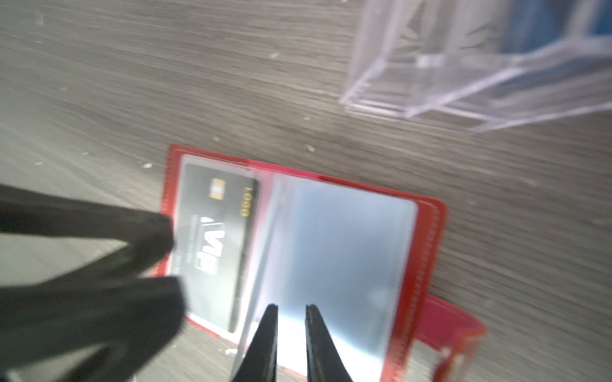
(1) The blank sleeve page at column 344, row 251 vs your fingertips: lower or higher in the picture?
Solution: higher
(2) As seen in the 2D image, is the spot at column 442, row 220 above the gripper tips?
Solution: yes
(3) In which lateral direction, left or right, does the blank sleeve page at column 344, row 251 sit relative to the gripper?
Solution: right
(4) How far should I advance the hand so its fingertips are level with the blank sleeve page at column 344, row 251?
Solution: ~2.0cm
